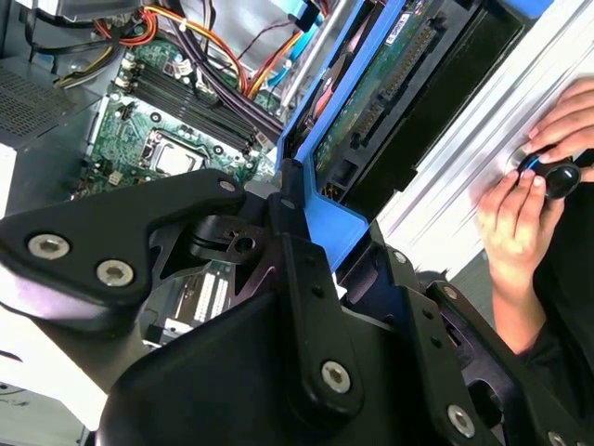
If you stretched a string from point (x=399, y=275) straight to point (x=561, y=118), how long would it be? A rough figure will do. Tell me briefly.
Answer:
Best guess: 40 cm.
point (x=436, y=18) further than 7.9 cm from cam
Answer:
yes
point (x=399, y=275) or point (x=252, y=147) nearer to camera
Answer in a sentence.
Answer:
Point (x=399, y=275) sits closer.
Roughly how far is point (x=509, y=165) from point (x=405, y=73) in the actual scene? A rough figure will do. Tell me briefly.
Answer:
Close to 42 cm.
Does the gap between the lens and point (x=436, y=296) exceed 20 cm?
Answer:
no
How far from the camera would you say point (x=561, y=118) is? A rough figure will do. Tell me briefly.
Answer:
Roughly 40 cm.
Could you figure out which of point (x=509, y=165) and point (x=405, y=73) is farther away? Tell me briefly.
Answer:
point (x=509, y=165)
